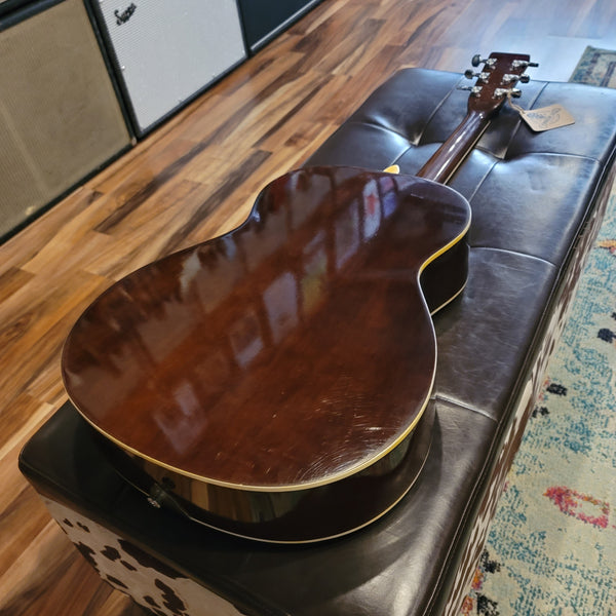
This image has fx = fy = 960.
[request] Estimate how far from the lens the guitar neck is.
Options: 0.7 meters | 1.5 meters | 0.3 meters | 3.2 meters
[reply] 1.5 meters
[request] Give the depth of the acoustic guitar relative to the camera.
Options: 1.2 meters | 1.9 meters | 0.7 meters | 0.5 meters
[reply] 1.2 meters
[request] Determine the physical width of the acoustic guitar.
Options: 0.4 meters | 0.6 meters
[reply] 0.4 meters
[request] please estimate depth for the guitar headstock
Options: 0.9 meters | 0.5 meters | 1.7 meters
[reply] 1.7 meters
[request] distance from camera to the hang tag?
Options: 3.3 meters | 1.6 meters | 2.3 meters
[reply] 1.6 meters
